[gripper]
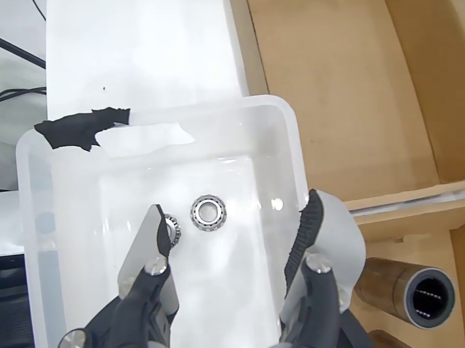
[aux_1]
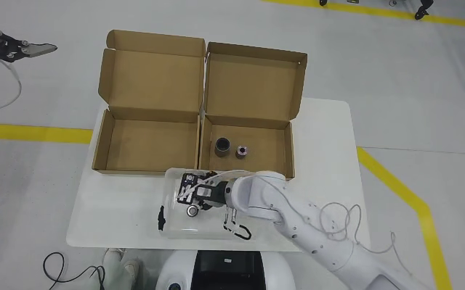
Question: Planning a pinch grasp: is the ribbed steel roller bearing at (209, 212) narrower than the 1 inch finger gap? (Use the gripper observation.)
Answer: no

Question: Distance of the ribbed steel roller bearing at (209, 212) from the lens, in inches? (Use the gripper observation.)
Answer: 9.7 inches

